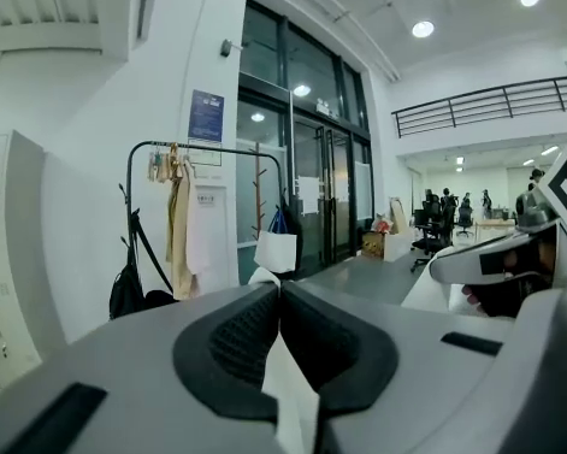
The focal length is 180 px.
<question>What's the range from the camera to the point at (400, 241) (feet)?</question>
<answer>11.7 feet from the camera.</answer>
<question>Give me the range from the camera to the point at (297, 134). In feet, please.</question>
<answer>8.3 feet from the camera.</answer>
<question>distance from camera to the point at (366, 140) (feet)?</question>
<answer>The depth is 12.5 feet.</answer>
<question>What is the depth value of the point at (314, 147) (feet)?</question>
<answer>9.1 feet or so.</answer>
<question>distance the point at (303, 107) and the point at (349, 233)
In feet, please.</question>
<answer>That's roughly 8.3 feet.</answer>
